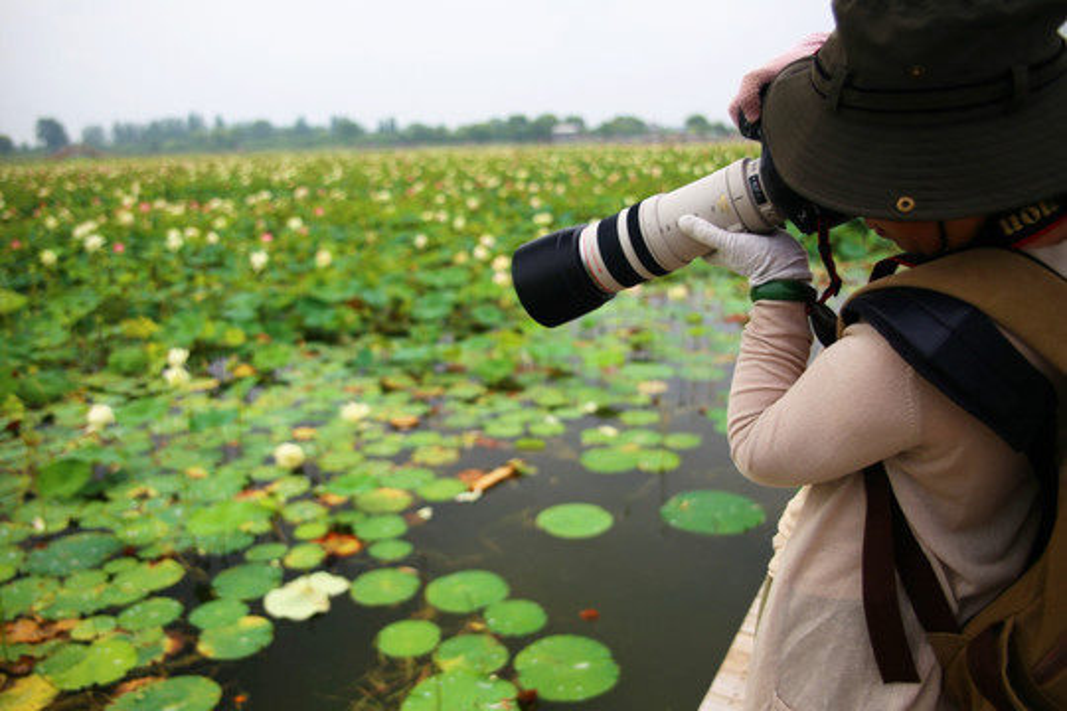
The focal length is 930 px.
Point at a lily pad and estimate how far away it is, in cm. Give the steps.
Pixel: (712, 512)
Endpoints: (660, 510), (763, 514)
Size in pixels = √((763 - 660)² + (514 - 510)²) = 103 px
Real size ≈ 19.7 cm
Distance from the camera = focal length × real size / size in pixels = 930 × 19.7 / 103 = 177.9 cm
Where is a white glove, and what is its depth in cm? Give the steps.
Pixel: (751, 251)
Endpoints: (678, 226), (811, 271)
Size in pixels = √((811 - 678)² + (271 - 226)²) = 140 px
Real size ≈ 11.9 cm
Distance from the camera = focal length × real size / size in pixels = 930 × 11.9 / 140 = 79.0 cm
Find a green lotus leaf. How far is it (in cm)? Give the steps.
Pixel: (568, 668)
Endpoints: (516, 666), (617, 670)
Size in pixels = √((617 - 516)² + (670 - 666)²) = 101 px
Real size ≈ 14.9 cm
Distance from the camera = focal length × real size / size in pixels = 930 × 14.9 / 101 = 137.2 cm
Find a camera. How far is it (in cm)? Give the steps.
Pixel: (651, 239)
Endpoints: (516, 291), (789, 188)
Size in pixels = √((789 - 516)² + (291 - 188)²) = 292 px
Real size ≈ 28.3 cm
Distance from the camera = focal length × real size / size in pixels = 930 × 28.3 / 292 = 90.1 cm
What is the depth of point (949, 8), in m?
0.585
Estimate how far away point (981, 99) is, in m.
0.614
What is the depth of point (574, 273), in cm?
93.7
